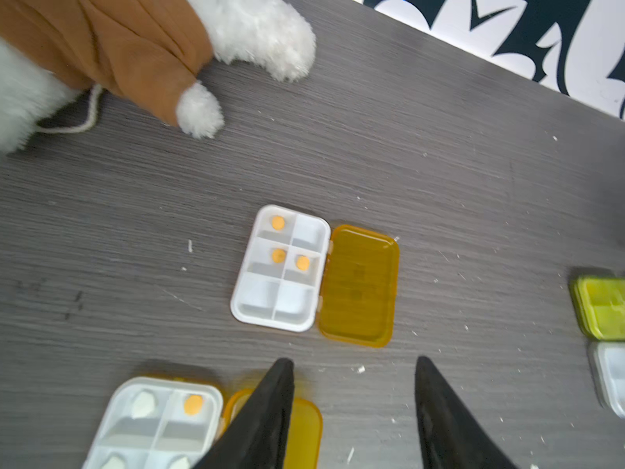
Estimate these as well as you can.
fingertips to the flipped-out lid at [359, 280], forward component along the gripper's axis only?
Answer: 14.2 centimeters.
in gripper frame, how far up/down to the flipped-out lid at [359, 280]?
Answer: Down by 7.1 centimeters.
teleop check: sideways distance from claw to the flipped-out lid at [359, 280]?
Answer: Right by 1.3 centimeters.
